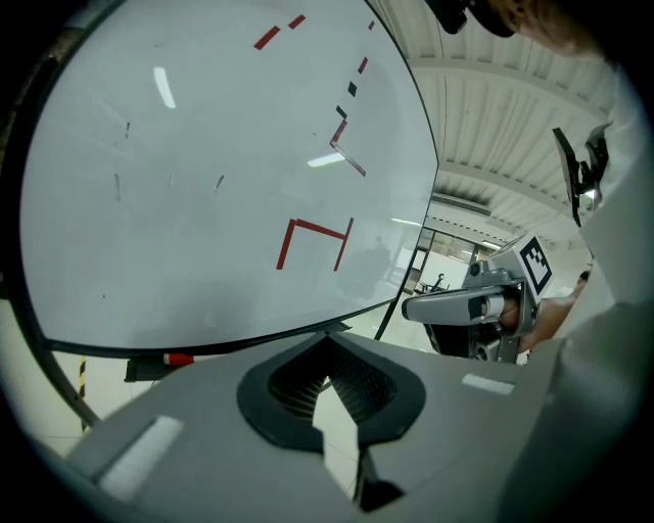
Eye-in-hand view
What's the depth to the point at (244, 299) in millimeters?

Around 212 mm.

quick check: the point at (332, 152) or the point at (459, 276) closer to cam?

The point at (332, 152).

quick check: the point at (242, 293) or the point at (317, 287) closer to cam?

The point at (242, 293).

